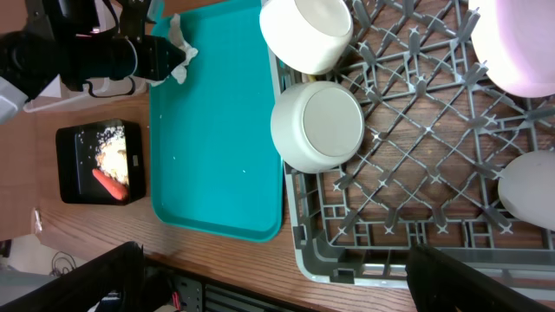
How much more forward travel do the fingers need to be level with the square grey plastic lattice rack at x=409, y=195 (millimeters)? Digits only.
247

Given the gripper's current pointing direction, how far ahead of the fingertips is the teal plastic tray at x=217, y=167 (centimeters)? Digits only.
39.4

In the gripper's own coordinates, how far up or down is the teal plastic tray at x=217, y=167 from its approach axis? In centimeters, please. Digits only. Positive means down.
+16.8

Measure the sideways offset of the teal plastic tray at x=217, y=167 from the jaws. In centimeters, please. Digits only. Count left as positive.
+11.0

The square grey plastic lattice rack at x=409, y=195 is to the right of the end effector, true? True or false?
true

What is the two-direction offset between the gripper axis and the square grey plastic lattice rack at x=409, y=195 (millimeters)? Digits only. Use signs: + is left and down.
-178, +134

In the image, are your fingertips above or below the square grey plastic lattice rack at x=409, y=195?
below

